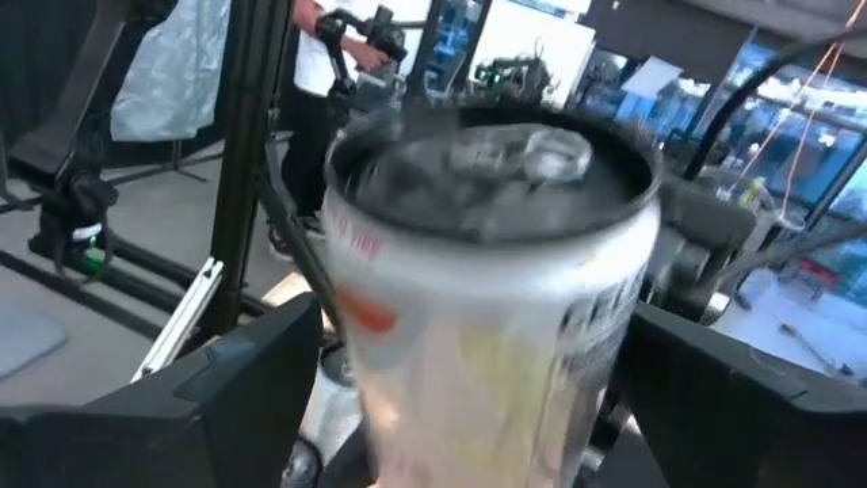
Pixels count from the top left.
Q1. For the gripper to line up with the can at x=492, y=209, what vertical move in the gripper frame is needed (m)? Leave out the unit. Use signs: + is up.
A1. 0.04

